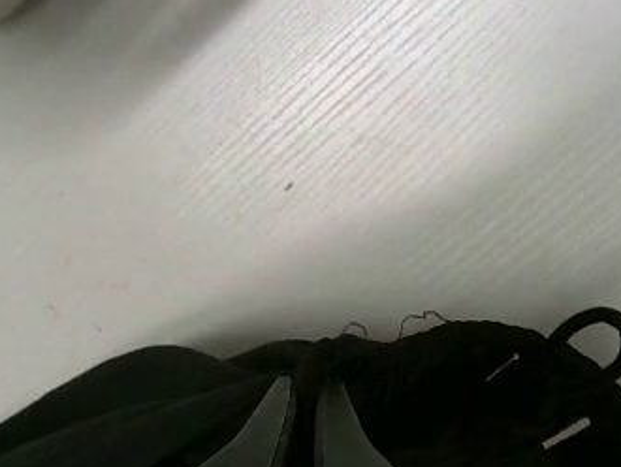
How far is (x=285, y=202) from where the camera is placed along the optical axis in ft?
1.073

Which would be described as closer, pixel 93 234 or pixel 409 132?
pixel 409 132

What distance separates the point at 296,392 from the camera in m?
0.132

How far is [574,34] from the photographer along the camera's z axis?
0.909 ft

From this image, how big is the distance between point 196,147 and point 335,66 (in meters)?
0.073

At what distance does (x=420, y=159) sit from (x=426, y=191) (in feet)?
0.043

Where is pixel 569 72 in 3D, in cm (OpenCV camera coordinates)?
(9.8, -6.0, 28.0)

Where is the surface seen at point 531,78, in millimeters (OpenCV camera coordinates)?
(85, -59, 285)

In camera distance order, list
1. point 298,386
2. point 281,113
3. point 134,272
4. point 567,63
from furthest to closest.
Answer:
point 134,272 → point 281,113 → point 567,63 → point 298,386

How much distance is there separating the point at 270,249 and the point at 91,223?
93 millimetres

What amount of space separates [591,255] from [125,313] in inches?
8.61

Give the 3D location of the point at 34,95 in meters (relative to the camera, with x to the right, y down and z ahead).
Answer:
(-0.129, -0.064, 0.359)

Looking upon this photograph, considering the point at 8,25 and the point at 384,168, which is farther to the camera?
the point at 8,25

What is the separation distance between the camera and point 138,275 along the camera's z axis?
1.176 ft

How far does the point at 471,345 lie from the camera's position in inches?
9.24

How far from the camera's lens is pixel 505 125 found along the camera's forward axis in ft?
0.954

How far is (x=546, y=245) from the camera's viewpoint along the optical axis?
0.959 ft

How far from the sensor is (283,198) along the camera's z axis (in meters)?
0.327

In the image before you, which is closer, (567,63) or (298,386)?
(298,386)

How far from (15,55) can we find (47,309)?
0.123 meters

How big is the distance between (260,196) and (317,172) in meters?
0.029

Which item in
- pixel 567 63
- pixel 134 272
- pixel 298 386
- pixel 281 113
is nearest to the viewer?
pixel 298 386

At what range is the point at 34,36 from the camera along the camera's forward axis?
35.2 cm
